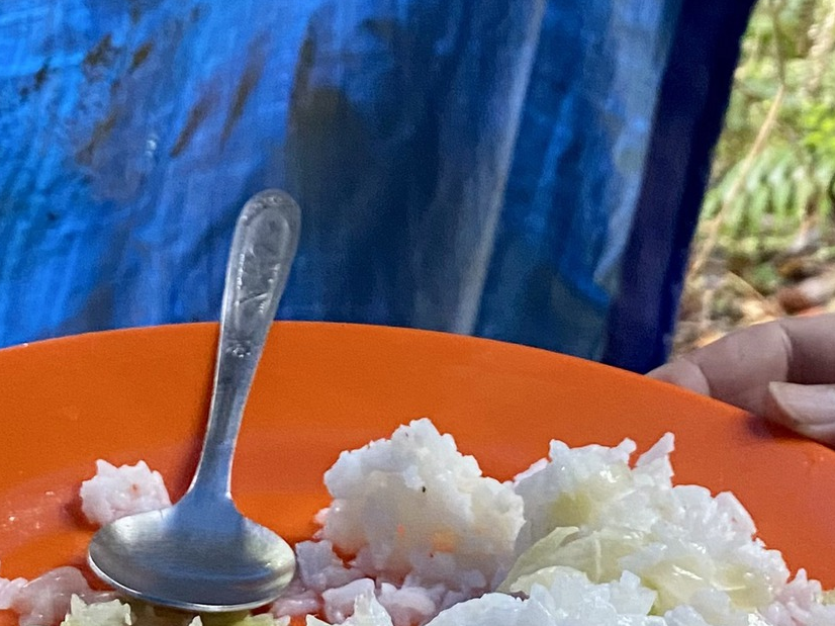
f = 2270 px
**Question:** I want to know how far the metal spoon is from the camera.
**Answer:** 45.6 cm

